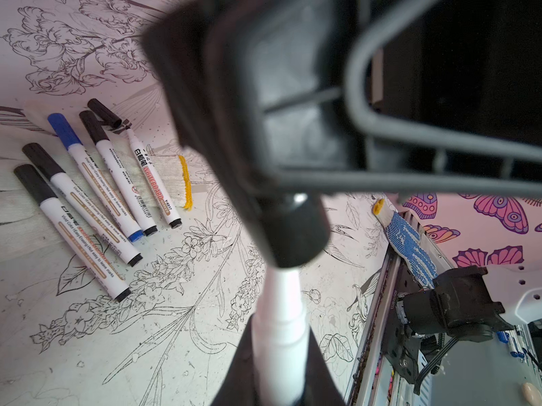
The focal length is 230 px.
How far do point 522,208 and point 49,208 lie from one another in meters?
0.824

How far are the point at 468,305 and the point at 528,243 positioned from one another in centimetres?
39.7

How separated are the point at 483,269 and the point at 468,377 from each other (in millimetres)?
277

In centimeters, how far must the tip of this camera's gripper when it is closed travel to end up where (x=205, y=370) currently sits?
17.9

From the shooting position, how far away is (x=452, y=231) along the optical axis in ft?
1.973

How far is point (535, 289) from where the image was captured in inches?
10.81

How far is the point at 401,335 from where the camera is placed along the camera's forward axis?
1.231ft

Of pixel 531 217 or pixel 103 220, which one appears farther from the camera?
pixel 531 217

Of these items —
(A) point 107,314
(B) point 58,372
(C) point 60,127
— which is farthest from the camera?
(C) point 60,127

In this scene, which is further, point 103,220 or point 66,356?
point 103,220

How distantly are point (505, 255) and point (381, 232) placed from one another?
356 millimetres

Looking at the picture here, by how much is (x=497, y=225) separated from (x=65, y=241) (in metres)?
0.811

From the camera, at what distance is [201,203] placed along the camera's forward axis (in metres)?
0.299

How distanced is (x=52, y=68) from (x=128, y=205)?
187mm

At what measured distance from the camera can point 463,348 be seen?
1.578 ft

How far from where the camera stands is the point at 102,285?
8.11 inches

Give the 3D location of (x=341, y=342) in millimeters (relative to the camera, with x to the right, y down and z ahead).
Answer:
(102, 187, 326)

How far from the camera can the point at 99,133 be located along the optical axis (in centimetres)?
24.2

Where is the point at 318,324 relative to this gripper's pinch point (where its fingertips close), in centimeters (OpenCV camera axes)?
(6.4, 11.0, 22.3)

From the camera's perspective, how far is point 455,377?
1.395 ft

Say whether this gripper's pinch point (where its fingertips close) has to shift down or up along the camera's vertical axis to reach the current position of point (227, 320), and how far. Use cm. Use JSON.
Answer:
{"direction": "down", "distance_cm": 7.3}

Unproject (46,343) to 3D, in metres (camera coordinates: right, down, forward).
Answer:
(-0.169, 0.100, 0.180)

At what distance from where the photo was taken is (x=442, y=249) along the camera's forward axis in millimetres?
637

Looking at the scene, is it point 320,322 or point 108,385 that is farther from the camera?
point 320,322

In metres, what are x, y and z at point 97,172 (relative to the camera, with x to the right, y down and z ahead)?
(-0.169, -0.029, 0.229)

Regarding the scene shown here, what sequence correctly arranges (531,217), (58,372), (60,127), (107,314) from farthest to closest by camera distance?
1. (531,217)
2. (60,127)
3. (107,314)
4. (58,372)

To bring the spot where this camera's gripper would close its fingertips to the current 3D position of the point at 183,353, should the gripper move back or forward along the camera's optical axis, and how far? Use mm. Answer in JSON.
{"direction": "forward", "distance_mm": 127}
